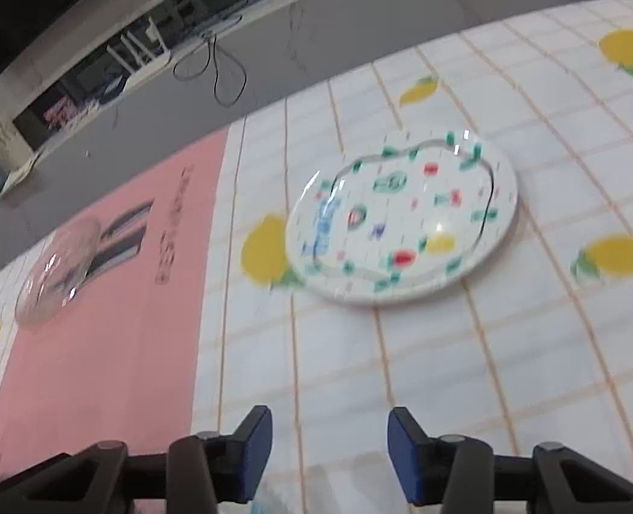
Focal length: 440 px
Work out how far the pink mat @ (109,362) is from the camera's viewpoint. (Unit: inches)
It's 12.7 in away.
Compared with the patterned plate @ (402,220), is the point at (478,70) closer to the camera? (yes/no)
No.
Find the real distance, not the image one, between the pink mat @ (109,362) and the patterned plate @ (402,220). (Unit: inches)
Approximately 9.6 in.
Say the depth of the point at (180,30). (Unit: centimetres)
That's 145.6 cm.
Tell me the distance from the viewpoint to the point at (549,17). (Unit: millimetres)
Roughly 383 mm from the viewpoint.
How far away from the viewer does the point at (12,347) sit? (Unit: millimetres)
That's 428 mm.
